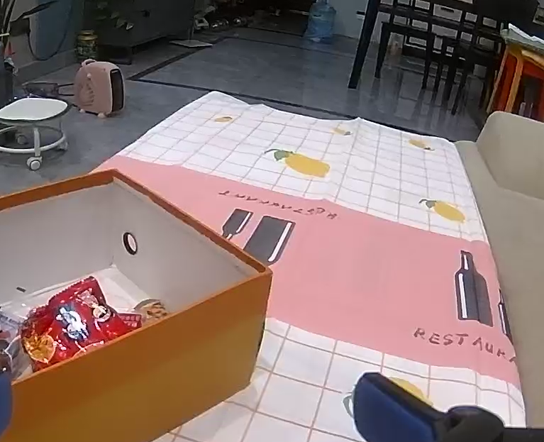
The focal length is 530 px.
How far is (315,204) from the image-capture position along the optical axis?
757 millimetres

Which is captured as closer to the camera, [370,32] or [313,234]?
[313,234]

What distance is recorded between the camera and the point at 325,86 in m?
3.256

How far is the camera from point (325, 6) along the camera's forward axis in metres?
4.743

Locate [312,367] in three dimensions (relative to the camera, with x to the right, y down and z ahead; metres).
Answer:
(0.038, 0.129, 0.462)

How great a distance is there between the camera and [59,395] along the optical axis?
27.0cm

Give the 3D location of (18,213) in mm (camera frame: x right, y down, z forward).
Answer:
(-221, -8, 431)

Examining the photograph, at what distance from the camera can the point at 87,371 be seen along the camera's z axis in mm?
279

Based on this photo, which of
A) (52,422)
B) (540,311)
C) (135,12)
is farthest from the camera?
(135,12)

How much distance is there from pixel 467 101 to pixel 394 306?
3.383 metres

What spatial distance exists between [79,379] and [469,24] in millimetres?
3819

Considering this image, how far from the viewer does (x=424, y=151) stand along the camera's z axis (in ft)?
3.467

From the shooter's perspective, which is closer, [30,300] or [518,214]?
[30,300]

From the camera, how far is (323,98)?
299.0cm

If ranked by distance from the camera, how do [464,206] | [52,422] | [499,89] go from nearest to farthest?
[52,422] < [464,206] < [499,89]

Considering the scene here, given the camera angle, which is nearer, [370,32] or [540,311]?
[540,311]

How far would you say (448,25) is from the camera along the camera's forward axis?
3441mm

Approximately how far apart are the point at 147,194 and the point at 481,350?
1.207 ft

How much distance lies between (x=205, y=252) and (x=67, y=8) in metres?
2.923

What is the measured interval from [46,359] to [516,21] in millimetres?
3265

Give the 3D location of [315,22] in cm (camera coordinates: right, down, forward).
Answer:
(44.9, -185.8, 477.2)

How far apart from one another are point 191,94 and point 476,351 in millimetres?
2396

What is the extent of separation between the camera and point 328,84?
3.364 metres
